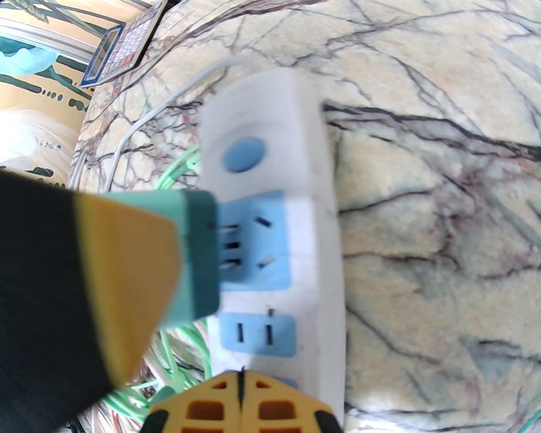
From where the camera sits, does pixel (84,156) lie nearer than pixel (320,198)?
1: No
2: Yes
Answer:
1: No
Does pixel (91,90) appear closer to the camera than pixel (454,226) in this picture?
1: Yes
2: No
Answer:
2: No
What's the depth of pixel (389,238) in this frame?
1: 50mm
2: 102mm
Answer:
2: 102mm
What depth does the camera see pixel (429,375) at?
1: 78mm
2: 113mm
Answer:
1: 78mm
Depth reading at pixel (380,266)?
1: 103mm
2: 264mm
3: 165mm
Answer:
1: 103mm
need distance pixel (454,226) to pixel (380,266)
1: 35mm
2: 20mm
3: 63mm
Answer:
1: 35mm
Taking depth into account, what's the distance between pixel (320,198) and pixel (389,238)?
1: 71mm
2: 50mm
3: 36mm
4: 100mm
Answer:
3: 36mm
